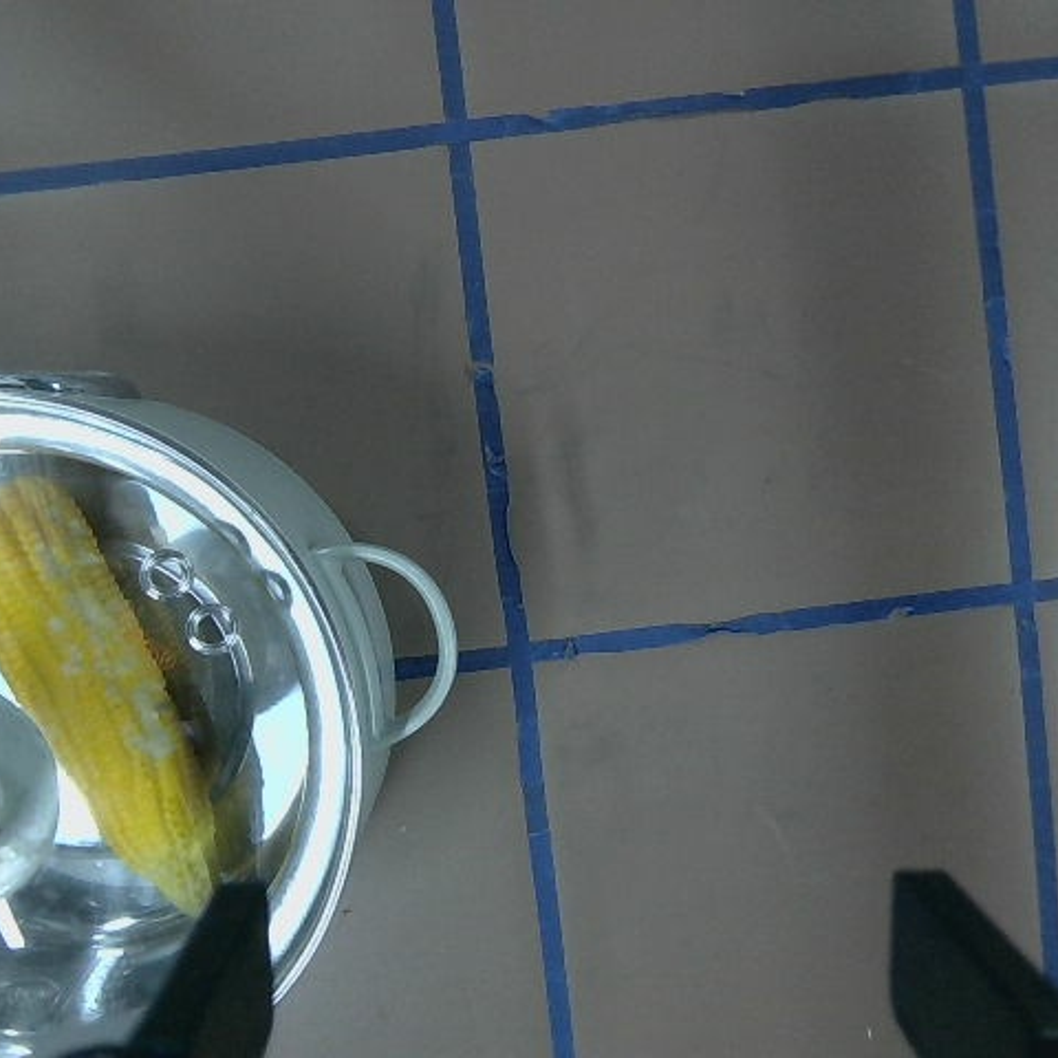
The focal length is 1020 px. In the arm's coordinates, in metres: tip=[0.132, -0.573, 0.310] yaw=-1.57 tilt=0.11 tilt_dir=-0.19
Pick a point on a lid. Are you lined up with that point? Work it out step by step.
Lid: at (16, 549)
Where the gripper would land: (514, 664)
Offset right in the image ~ -0.182 m
Offset up in the image ~ 0.056 m
Image right, in the arm's axes = (cos(yaw), sin(yaw)) = (cos(-1.57), sin(-1.57)) = (0.001, -1.000)
Image up, in the arm's axes = (-sin(yaw), cos(yaw)) = (1.000, 0.001)
Move = offset right * image right + offset up * image up = -0.182 * (0.001, -1.000) + 0.056 * (1.000, 0.001) = (0.056, 0.182) m
New position = tip + move = (0.132, -0.573) + (0.056, 0.182) = (0.188, -0.391) m
Length of the move = sqrt(0.056**2 + 0.182**2) = 0.190 m
Lined up (within 0.02 m)? 0.190 >= 0.02, so no
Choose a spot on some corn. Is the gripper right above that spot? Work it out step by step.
Corn: at (60, 629)
Where the gripper would land: (514, 664)
Offset right in the image ~ -0.167 m
Offset up in the image ~ 0.027 m
Image right, in the arm's axes = (cos(yaw), sin(yaw)) = (cos(-1.57), sin(-1.57)) = (0.001, -1.000)
Image up, in the arm's axes = (-sin(yaw), cos(yaw)) = (1.000, 0.001)
Move = offset right * image right + offset up * image up = -0.167 * (0.001, -1.000) + 0.027 * (1.000, 0.001) = (0.027, 0.167) m
New position = tip + move = (0.132, -0.573) + (0.027, 0.167) = (0.159, -0.406) m
Length of the move = sqrt(0.027**2 + 0.167**2) = 0.169 m
Lined up (within 0.02 m)? 0.169 >= 0.02, so no
